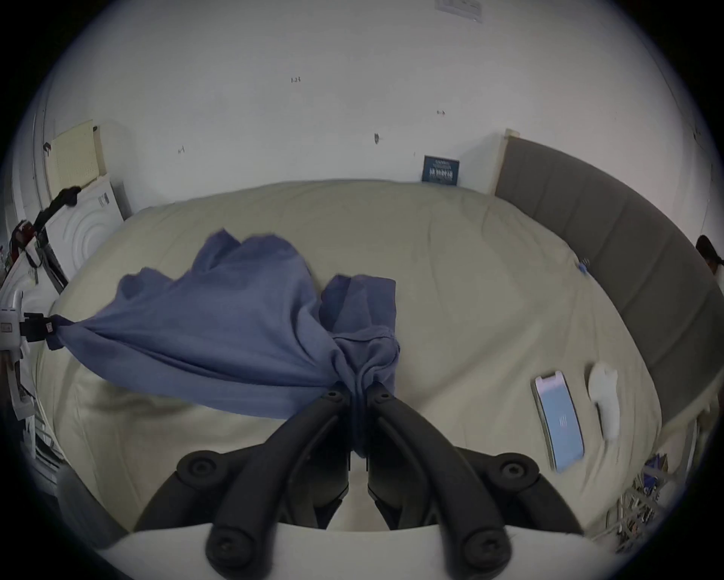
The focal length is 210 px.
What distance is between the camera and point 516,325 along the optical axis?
27.8 cm

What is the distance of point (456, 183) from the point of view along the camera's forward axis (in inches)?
35.01

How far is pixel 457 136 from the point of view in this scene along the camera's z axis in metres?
0.737

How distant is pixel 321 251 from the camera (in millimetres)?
404

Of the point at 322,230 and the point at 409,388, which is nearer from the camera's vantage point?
the point at 409,388

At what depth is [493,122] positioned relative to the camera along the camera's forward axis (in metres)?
0.665

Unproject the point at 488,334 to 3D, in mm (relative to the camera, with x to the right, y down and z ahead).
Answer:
(181, 64, 270)

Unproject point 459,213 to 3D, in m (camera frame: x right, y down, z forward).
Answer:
(0.285, -0.225, 0.565)

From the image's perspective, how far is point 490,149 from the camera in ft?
2.490

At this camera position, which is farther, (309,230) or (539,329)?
(309,230)

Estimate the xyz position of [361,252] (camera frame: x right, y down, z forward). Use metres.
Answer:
(-0.002, -0.073, 0.405)

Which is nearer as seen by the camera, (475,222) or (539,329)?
(539,329)

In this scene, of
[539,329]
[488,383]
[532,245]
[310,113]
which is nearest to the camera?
[488,383]

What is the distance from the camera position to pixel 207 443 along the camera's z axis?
6.05 inches

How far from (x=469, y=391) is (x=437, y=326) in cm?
9.9

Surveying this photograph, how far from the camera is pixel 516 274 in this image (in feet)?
1.196

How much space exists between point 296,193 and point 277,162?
1.045 ft

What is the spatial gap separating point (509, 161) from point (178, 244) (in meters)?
1.232

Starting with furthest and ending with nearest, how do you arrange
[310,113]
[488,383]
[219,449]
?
[310,113] → [488,383] → [219,449]

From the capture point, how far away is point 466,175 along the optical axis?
34.04 inches

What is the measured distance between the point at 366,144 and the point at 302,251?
67.6cm

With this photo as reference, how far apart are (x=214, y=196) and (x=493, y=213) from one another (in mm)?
1102

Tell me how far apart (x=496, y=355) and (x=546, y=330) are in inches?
5.09
